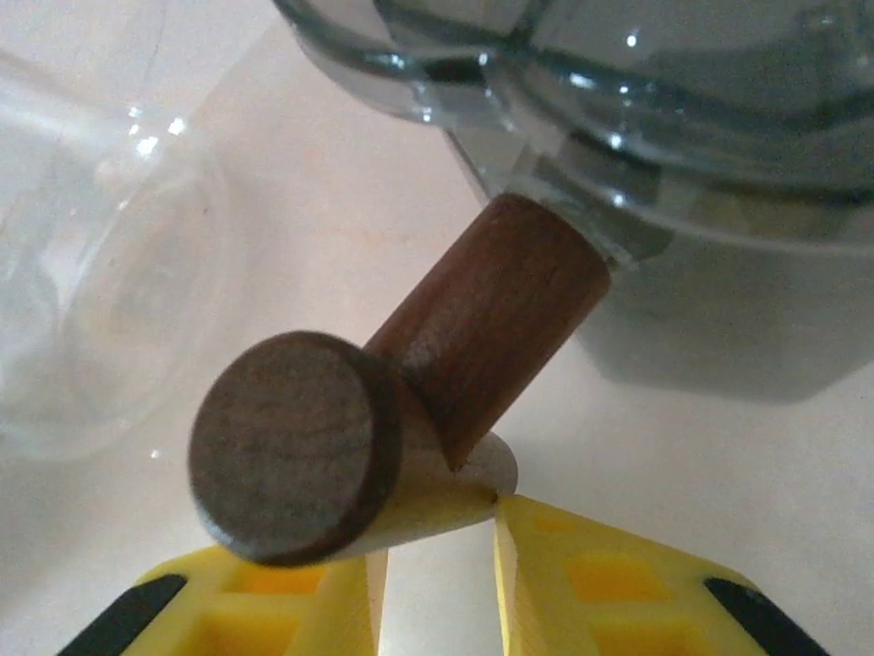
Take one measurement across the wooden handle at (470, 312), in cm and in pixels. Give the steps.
Real size ~ 1.5 cm
Opposite edges: (426, 276), (539, 370)
Size in the image = sqrt((539 - 426)**2 + (370 - 276)**2) = 147 px
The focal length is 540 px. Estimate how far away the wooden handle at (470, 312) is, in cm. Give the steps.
Depth = focal length * real size / size in the image = 540 * 1.5 / 147 = 5.5 cm
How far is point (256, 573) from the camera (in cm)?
6.9
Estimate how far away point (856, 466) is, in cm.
10.1
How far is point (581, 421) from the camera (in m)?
0.122
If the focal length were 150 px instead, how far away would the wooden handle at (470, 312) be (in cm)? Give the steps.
Depth = focal length * real size / size in the image = 150 * 1.5 / 147 = 1.5 cm
